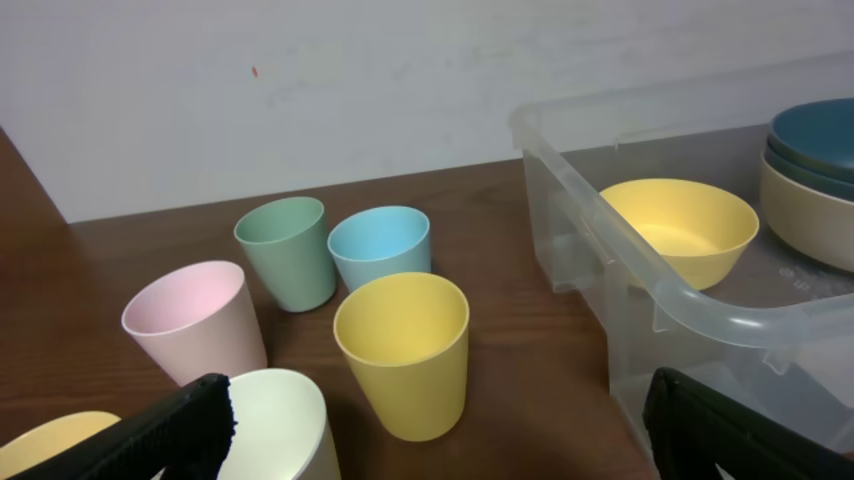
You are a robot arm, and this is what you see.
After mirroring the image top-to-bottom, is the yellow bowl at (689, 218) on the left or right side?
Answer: right
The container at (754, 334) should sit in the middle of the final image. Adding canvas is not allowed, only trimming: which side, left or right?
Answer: left
